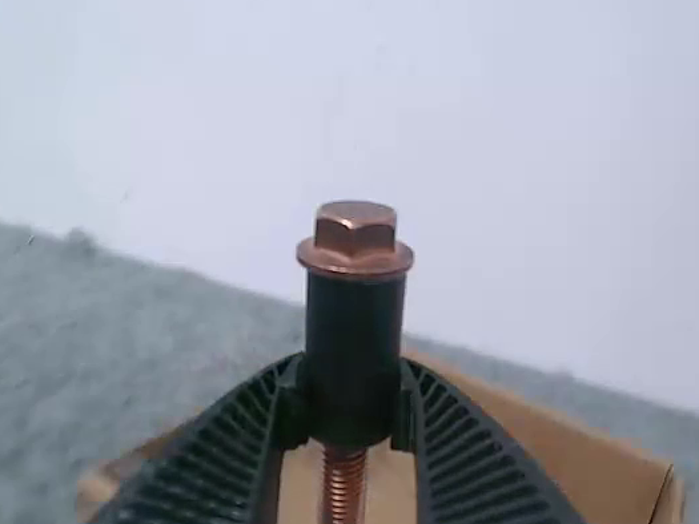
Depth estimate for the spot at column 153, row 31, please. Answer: 44.6 cm
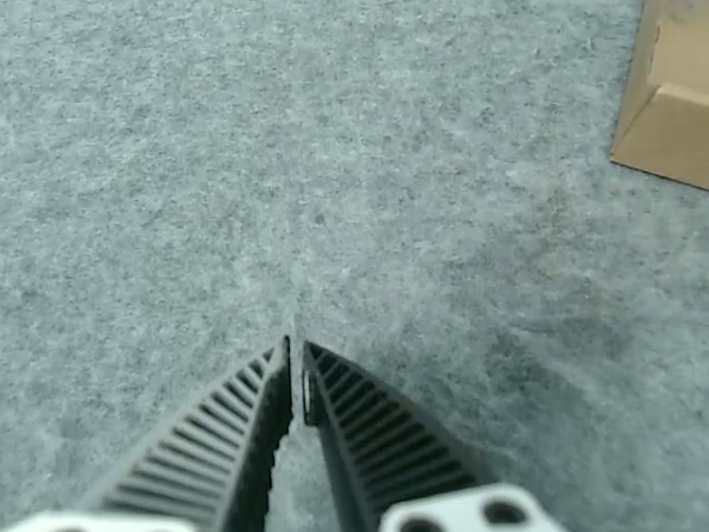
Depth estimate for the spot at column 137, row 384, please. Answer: 17.3 cm
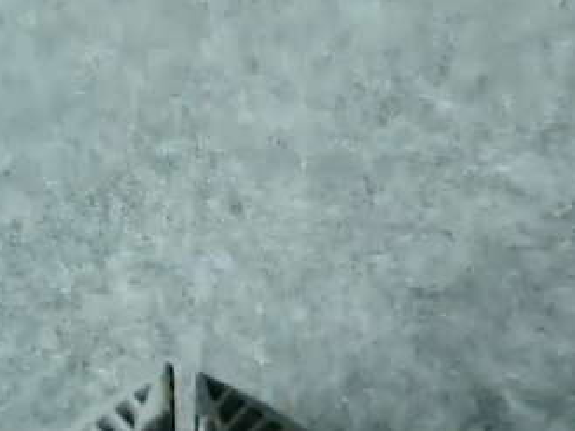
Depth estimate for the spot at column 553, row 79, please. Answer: 24.9 cm
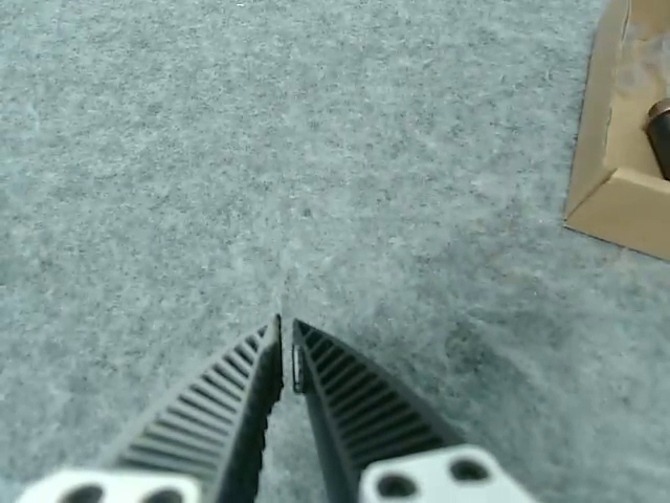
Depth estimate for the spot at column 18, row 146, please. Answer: 21.8 cm
